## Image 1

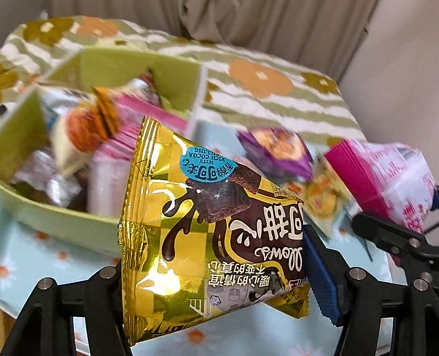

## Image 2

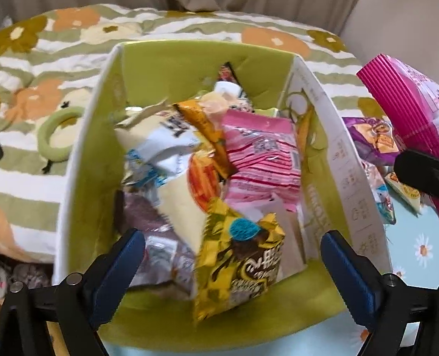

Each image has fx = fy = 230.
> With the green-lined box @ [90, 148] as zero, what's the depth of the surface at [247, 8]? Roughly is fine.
887 mm
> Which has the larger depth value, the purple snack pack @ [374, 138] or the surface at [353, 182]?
The purple snack pack @ [374, 138]
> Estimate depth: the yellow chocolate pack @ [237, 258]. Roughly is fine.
153 mm
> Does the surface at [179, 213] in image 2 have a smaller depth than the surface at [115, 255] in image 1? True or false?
True
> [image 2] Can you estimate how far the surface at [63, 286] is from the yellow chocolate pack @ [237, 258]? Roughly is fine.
113 mm
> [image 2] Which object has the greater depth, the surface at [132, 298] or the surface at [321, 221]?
The surface at [321, 221]
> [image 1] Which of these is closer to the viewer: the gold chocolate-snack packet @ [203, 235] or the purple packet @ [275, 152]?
The gold chocolate-snack packet
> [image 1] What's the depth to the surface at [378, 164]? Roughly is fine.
125 mm
